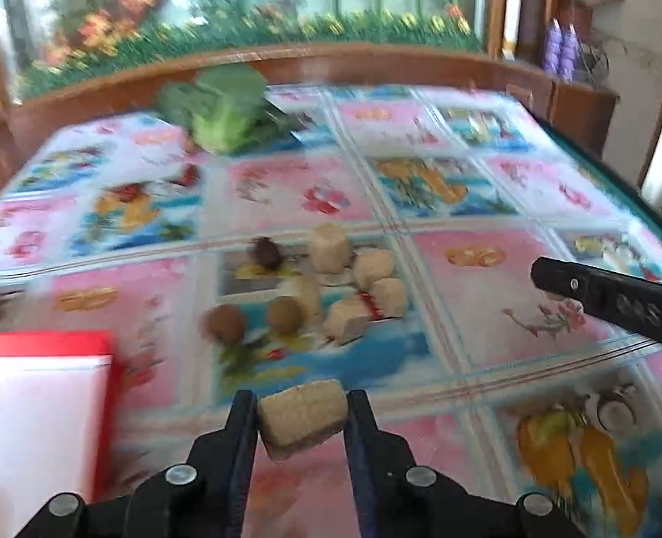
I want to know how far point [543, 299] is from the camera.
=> 25.4 cm
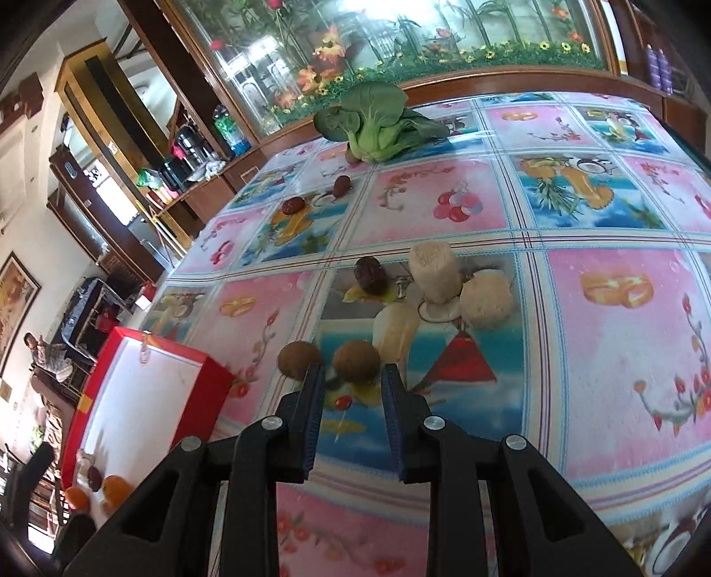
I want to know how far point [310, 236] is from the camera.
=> 25.4 cm
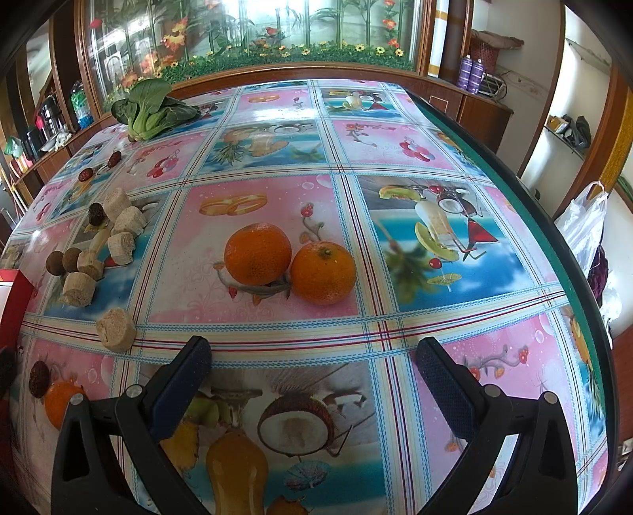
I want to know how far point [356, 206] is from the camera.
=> 17.4 cm
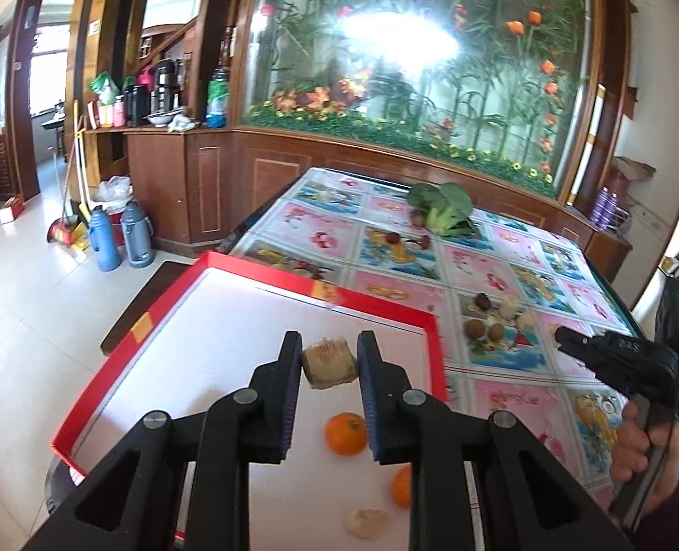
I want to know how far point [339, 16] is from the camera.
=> 99.6 cm
